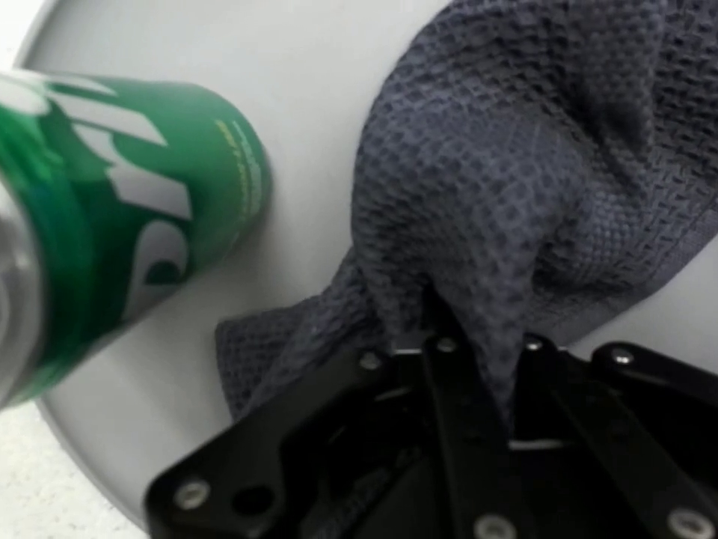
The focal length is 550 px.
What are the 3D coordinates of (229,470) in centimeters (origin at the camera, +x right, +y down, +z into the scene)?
(-2.1, 3.2, 8.9)

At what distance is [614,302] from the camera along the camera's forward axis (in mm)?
168

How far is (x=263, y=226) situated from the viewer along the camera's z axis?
7.11 inches

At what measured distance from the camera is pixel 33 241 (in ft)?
0.265

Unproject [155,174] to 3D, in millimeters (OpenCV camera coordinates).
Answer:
(-42, -20, 112)

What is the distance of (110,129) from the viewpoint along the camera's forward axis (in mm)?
104

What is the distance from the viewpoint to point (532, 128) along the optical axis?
0.459ft

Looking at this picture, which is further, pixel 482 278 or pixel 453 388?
pixel 482 278

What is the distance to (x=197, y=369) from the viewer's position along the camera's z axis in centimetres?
20.1

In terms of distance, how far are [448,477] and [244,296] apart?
0.125 meters

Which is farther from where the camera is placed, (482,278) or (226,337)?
(226,337)

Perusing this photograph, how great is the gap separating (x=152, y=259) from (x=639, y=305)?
146 mm

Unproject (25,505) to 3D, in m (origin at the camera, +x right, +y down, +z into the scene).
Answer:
(-0.143, 0.101, 0.236)

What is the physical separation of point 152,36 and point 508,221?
0.388ft

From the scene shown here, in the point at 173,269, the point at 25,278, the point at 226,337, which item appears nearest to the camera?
the point at 25,278

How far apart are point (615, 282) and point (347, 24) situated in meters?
0.109

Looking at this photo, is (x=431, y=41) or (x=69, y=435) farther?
(x=69, y=435)

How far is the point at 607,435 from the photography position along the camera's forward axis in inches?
3.46

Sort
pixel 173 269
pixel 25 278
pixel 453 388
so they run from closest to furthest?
1. pixel 25 278
2. pixel 453 388
3. pixel 173 269

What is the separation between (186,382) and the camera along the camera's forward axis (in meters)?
0.203

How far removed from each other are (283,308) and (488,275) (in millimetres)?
86

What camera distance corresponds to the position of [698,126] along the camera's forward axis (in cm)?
14.7
